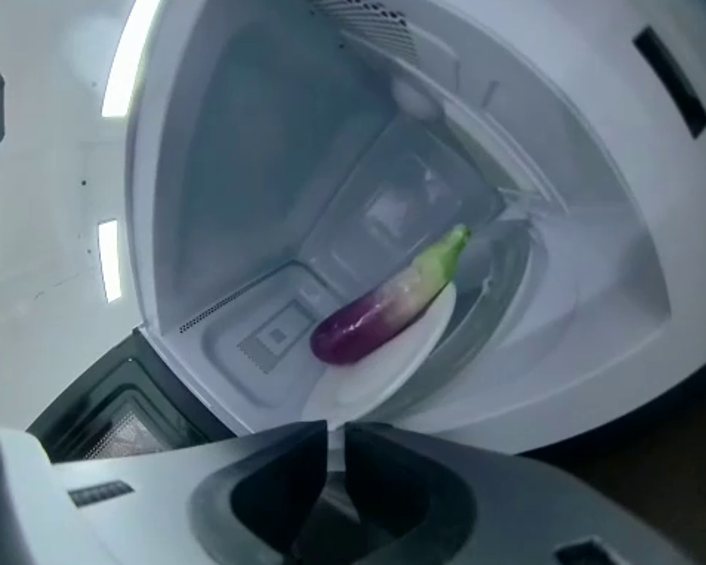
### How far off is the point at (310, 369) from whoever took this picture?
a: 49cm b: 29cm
b

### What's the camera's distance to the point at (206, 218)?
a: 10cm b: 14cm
b

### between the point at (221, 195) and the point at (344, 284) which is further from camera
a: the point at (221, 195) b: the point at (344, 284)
b

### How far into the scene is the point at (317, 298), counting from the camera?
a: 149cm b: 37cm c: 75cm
b

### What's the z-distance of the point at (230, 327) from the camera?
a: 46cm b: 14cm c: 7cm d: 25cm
d

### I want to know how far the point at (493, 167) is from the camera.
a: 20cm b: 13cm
b

